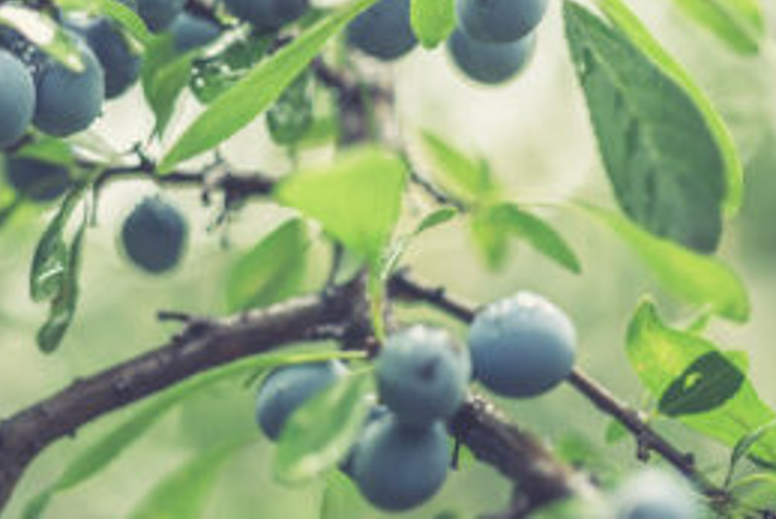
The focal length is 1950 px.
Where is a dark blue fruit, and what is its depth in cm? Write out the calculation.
Position in the image: (399, 463)
Endpoints: (352, 475), (450, 451)
Size in pixels = √((450 − 352)² + (475 − 451)²) = 101 px
Actual size ≈ 1.1 cm
Depth = focal length × actual size / size in pixels = 1950 × 1.1 / 101 = 21.2 cm
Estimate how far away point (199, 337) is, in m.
0.25
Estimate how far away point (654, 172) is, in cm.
20.1
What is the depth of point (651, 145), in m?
0.20
